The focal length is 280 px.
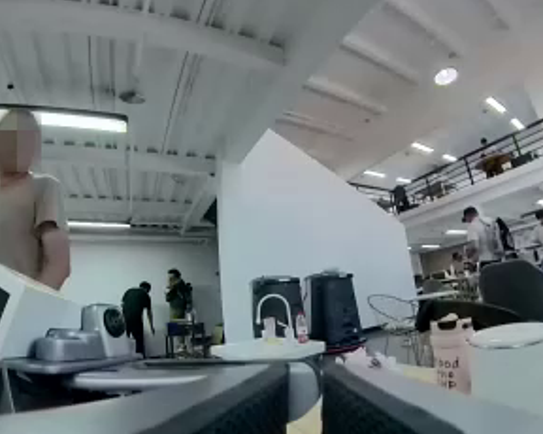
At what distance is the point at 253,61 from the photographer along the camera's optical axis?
187.9cm

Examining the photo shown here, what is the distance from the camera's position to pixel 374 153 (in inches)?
298.81

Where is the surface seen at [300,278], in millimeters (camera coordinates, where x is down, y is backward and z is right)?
(793, -3600, 371)

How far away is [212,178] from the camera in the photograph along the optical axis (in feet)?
11.862

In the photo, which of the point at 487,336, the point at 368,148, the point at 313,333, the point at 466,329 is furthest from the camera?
the point at 368,148

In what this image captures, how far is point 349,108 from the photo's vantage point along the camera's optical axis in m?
7.171

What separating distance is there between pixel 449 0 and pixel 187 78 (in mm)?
5379

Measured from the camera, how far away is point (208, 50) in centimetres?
175.6

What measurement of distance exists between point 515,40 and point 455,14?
4.791ft

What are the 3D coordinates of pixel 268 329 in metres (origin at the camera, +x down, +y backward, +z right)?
(0.806, -1.964, -0.030)

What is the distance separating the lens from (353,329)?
3.643 m

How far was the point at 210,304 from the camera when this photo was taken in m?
4.809

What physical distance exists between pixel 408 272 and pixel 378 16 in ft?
16.952

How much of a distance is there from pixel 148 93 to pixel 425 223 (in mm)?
6561

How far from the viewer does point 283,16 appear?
5.570 feet

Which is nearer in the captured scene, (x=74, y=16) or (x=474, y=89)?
(x=74, y=16)

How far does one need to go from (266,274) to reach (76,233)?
3671mm

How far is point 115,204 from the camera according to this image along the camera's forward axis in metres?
4.354

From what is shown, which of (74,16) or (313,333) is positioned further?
(313,333)

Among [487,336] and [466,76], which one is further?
[466,76]

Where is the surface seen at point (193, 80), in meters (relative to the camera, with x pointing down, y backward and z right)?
(-1.140, -2.245, -0.669)

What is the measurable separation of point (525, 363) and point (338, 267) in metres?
3.846

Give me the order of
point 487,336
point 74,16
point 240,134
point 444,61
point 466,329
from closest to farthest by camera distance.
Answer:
point 487,336 < point 466,329 < point 74,16 < point 240,134 < point 444,61
